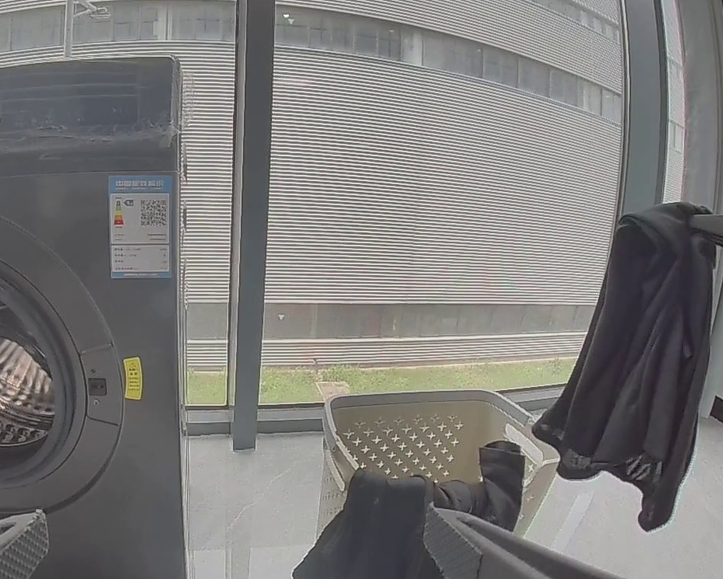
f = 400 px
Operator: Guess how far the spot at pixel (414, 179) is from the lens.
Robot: 1.194 metres
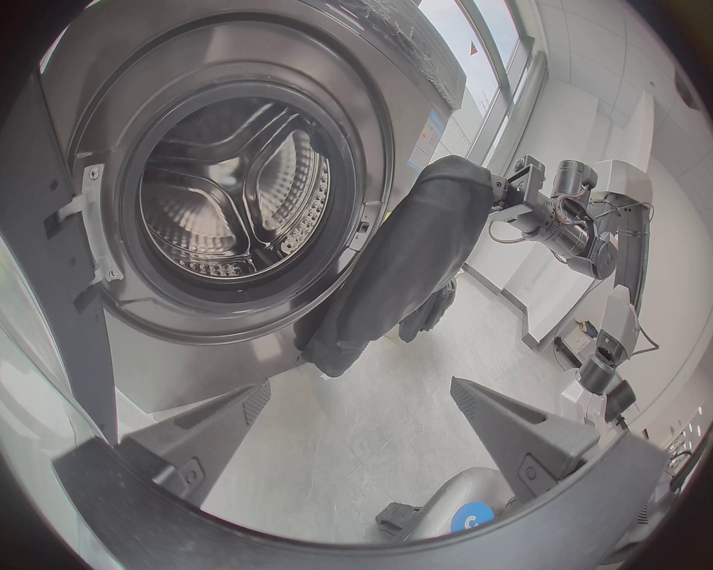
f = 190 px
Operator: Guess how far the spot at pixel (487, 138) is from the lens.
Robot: 1.320 metres
